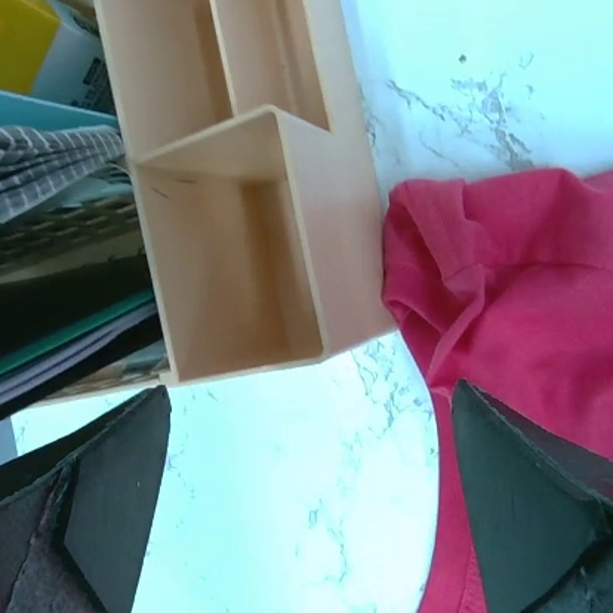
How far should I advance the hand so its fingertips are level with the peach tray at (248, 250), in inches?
~4.6 inches
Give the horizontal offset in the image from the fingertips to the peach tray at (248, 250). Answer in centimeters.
2.9 centimeters to the left
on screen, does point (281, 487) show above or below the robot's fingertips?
below
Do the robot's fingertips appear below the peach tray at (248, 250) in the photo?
yes
